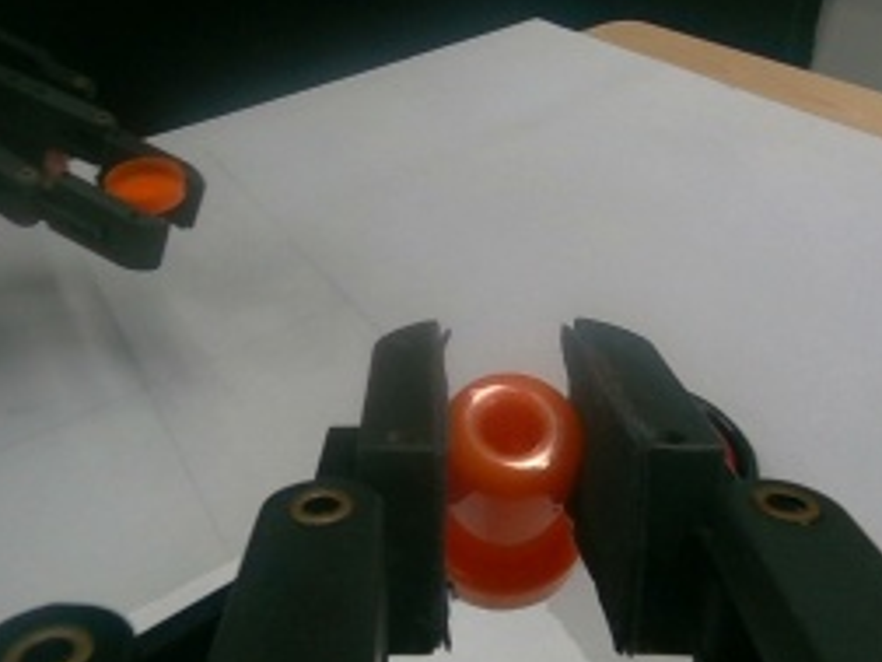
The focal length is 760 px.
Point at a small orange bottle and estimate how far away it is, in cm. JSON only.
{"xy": [516, 450], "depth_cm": 9.2}
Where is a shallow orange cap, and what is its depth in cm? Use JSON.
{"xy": [145, 180], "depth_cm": 26.1}
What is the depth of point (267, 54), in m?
0.646
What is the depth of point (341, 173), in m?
0.432
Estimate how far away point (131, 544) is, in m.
0.245
